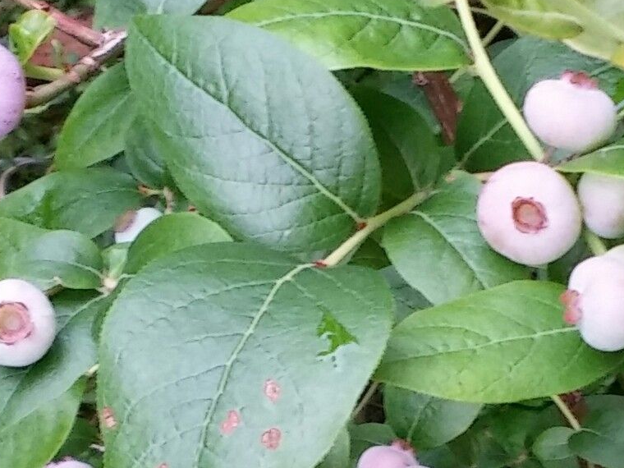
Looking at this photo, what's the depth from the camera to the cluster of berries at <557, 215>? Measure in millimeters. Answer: 192 millimetres.
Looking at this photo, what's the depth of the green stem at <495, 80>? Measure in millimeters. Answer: 210 millimetres.
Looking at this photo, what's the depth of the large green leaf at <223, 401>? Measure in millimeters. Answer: 180 millimetres.
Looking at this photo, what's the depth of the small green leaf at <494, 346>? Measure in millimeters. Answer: 193 millimetres.
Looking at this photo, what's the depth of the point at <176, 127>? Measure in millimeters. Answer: 205 millimetres.
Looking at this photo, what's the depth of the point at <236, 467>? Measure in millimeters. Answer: 178 millimetres.
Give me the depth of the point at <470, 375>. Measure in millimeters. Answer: 191 millimetres.
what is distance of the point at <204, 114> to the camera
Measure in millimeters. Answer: 204 millimetres.
